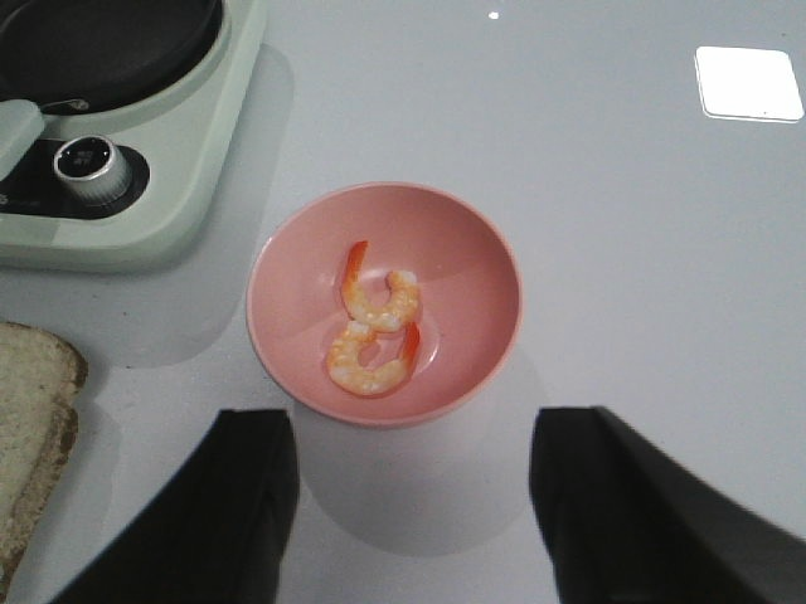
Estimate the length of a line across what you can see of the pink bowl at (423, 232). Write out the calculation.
Real span ~ 13.3 cm
Edges: (247, 304), (520, 304)
Span in the image = 520 - 247 = 273 px
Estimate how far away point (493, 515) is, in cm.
31.0
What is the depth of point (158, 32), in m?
0.395
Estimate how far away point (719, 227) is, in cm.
39.2
